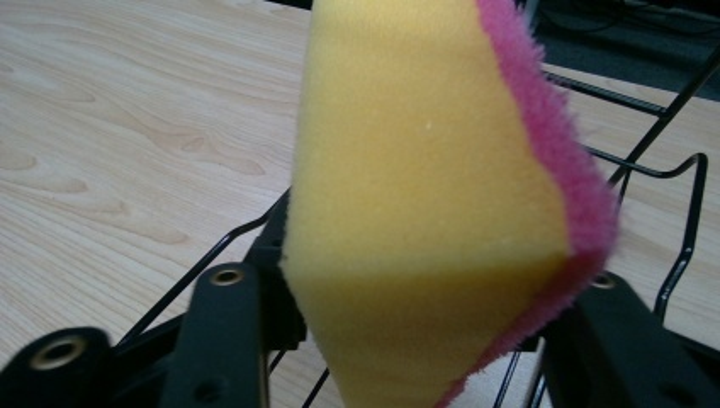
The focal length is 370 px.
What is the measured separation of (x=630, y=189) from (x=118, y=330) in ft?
0.910

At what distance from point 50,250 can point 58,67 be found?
7.59 inches

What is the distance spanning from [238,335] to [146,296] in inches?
5.96

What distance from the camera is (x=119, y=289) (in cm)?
18.6

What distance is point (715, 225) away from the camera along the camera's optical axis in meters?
0.190

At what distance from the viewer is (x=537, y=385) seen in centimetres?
15.0

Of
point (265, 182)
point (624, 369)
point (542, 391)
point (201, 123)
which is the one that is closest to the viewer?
point (624, 369)

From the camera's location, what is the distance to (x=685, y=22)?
1.391m

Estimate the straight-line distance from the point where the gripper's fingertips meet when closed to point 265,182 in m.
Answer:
0.129

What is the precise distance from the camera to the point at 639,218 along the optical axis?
0.194 meters

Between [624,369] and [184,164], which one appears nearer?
[624,369]

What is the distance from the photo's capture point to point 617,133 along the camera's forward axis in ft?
0.756

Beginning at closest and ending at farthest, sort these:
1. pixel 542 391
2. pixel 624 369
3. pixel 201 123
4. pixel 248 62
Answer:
pixel 624 369, pixel 542 391, pixel 201 123, pixel 248 62

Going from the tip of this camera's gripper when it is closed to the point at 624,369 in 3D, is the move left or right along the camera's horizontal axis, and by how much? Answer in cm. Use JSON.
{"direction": "right", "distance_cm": 2.9}

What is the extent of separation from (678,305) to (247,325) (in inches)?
7.73

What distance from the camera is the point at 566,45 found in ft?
4.426

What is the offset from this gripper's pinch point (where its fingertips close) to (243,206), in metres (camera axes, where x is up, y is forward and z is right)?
(0.005, 0.100, -0.075)

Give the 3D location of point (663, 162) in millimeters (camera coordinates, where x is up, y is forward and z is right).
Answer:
(24, 215, 179)

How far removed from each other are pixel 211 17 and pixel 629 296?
0.380 m

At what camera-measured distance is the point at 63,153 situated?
0.246 metres

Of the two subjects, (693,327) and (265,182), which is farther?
(265,182)

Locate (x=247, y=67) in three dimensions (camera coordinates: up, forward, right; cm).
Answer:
(10.8, 29.2, -8.9)

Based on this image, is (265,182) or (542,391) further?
(265,182)

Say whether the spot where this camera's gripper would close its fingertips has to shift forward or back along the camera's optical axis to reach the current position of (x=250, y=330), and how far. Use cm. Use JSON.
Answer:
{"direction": "back", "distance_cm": 5.0}

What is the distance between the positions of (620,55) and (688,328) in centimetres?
150.1

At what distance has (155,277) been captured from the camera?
0.621 ft

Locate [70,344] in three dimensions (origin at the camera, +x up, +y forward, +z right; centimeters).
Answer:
(-2.3, 6.0, -4.7)
